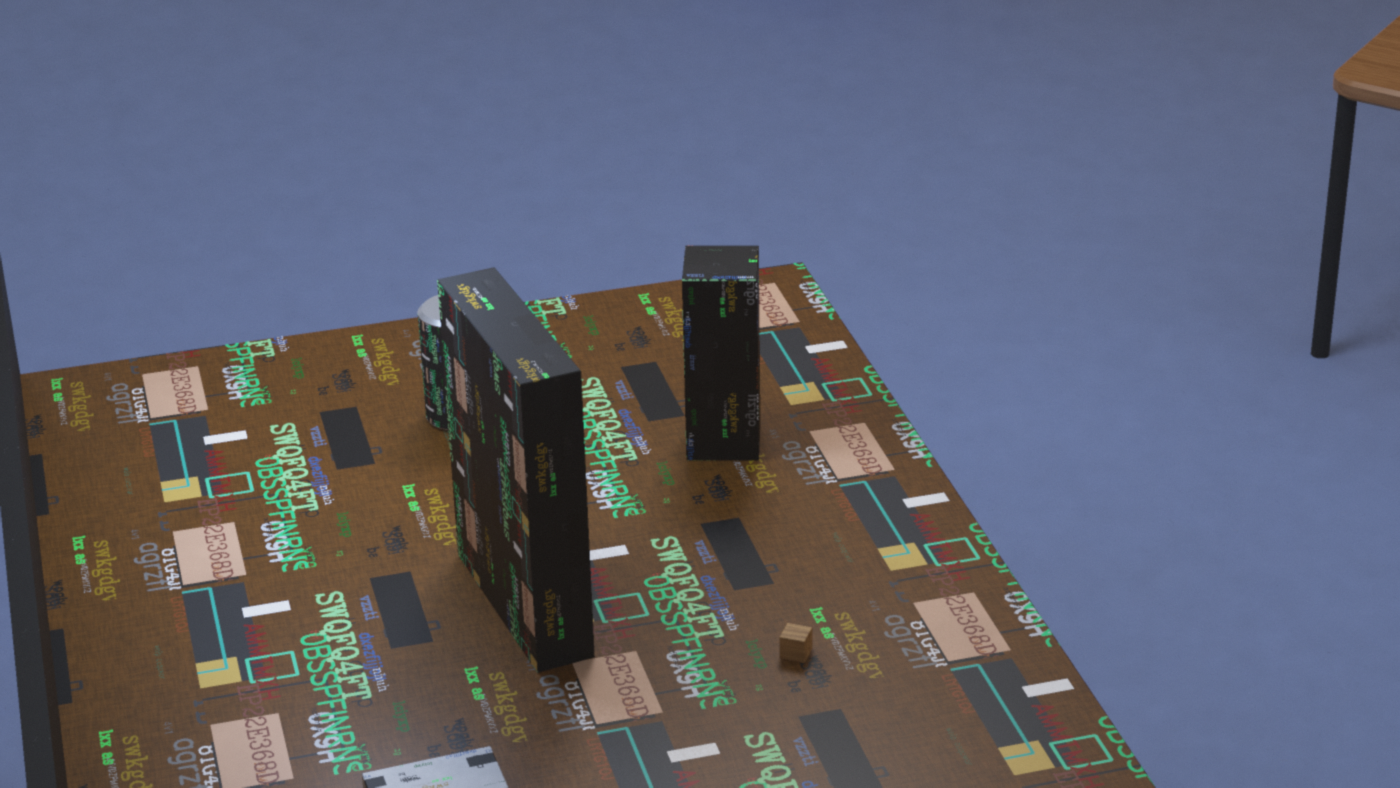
How long is the box near column 721, row 352 in reality in cm? Roughly is fine. Say it as you would aloud.
Twenty-one centimetres
depth of the box near column 721, row 352
Report lengths in cm. Roughly is fine. Say it as you would aloud.
Two hundred fifty-three centimetres
For a two-finger grasp, how wide is the box near column 721, row 352 in cm? Roughly is fine. Say it as you would aloud.
Seven centimetres
